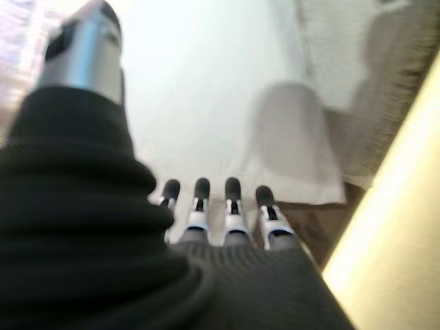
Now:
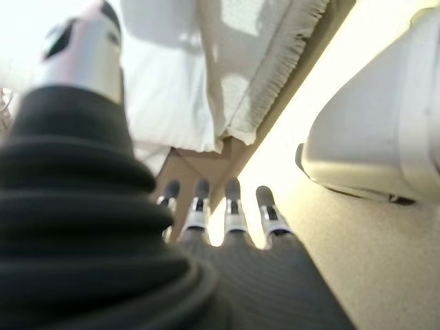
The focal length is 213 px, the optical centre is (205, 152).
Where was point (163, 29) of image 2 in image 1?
[278, 95]
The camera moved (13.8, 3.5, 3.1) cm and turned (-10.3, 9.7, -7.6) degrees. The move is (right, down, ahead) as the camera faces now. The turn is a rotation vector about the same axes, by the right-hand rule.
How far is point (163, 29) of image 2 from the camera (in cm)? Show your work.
In image 1: (278, 95)
Lens distortion: small
With the camera's turn undone = (278, 95) rotated by (10.3, -9.7, 7.6) degrees = (252, 64)
Parallax in x = 252 − 163 = 89 px
Pixels from centre = 252 − 205 = 47 px
Depth = (focal length × move right − pixels from centre × move ahead) ÷ parallax = (213 × 13.8 − 47 × 3.1) ÷ 89 = (2939.4 − 145.7) ÷ 89 = 2793.7 ÷ 89 = 31.4 cm
